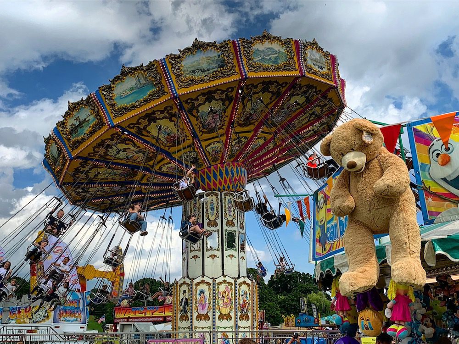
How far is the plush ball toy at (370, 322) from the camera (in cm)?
519.1
